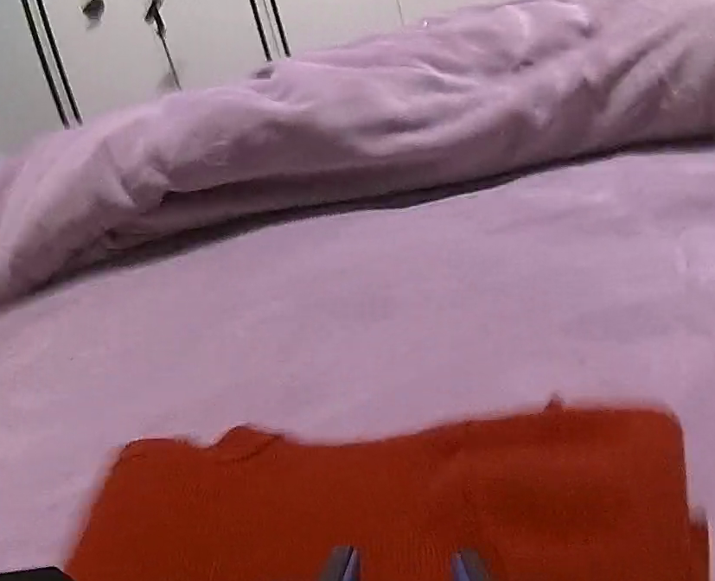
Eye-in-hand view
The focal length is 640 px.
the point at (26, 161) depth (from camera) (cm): 78.7
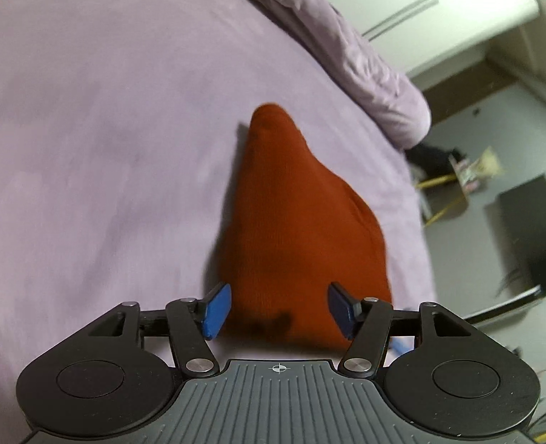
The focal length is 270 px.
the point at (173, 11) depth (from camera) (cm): 29.9
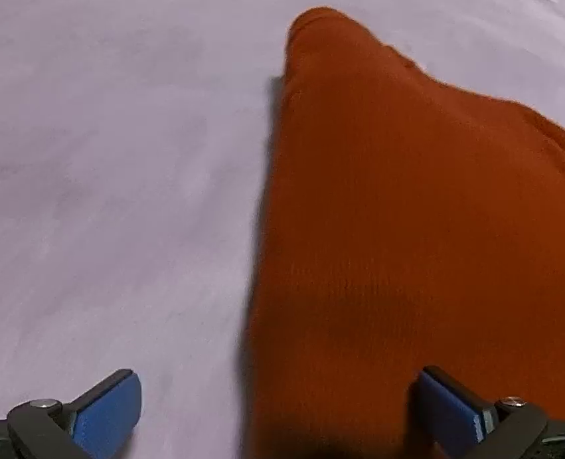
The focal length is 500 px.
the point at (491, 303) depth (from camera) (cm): 15.7
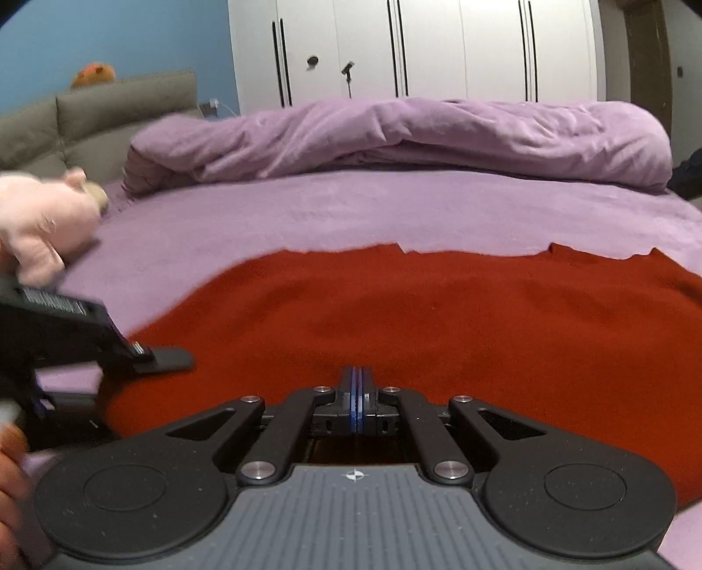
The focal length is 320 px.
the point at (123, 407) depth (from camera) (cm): 13.8
